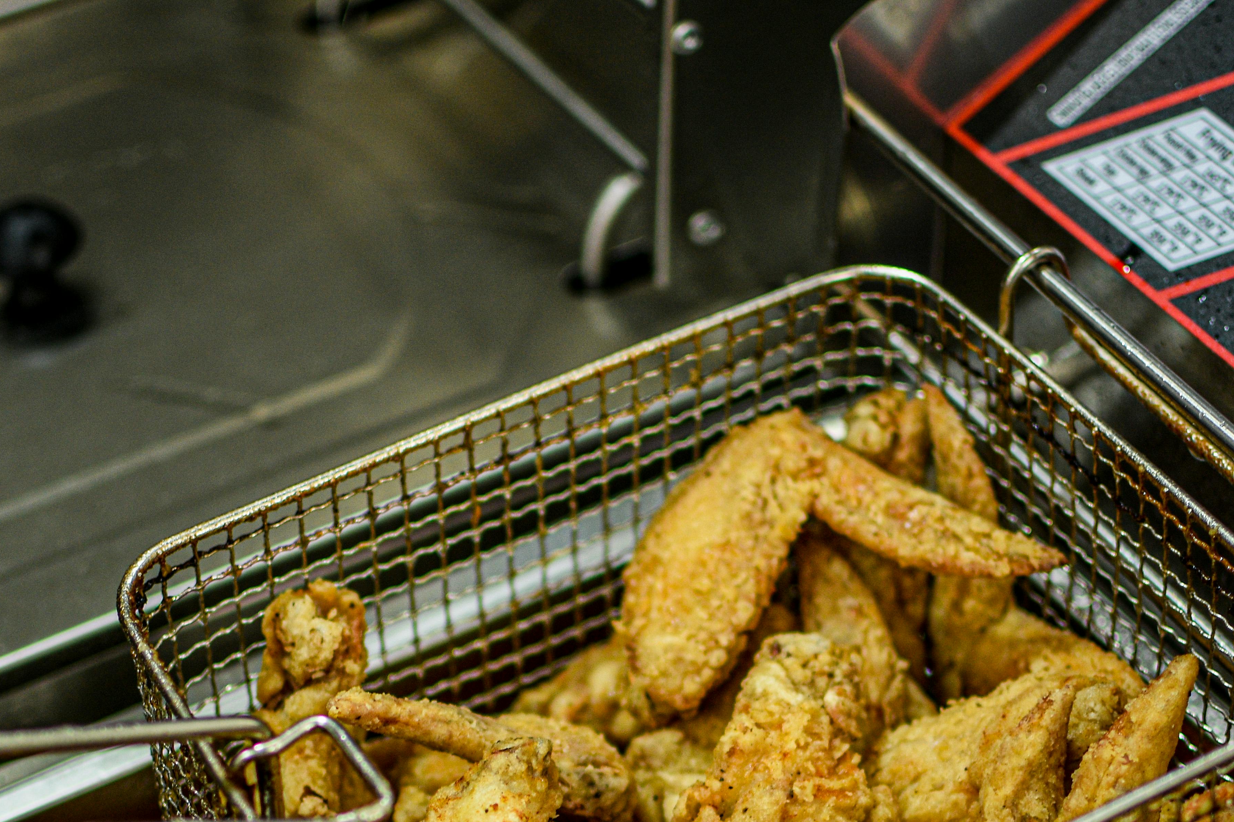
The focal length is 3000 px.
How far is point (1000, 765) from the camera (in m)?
0.639
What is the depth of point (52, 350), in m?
0.837
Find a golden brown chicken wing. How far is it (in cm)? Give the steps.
Position in the image: (757, 535)
Edges: (621, 600), (1037, 543)
Apparent span = sqrt((1037 - 621)^2 + (600 - 543)^2) = 420 px
Physical span: about 9.5 cm
Distance = focal length * physical span / apparent span = 3000 * 9.5 / 420 = 67.9 cm
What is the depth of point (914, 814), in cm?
65.3
